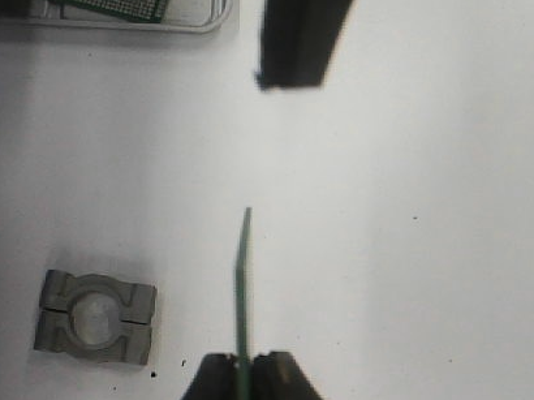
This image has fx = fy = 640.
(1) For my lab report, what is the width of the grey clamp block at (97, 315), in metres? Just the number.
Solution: 0.050
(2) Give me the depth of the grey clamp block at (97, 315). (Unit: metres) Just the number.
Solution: 0.305
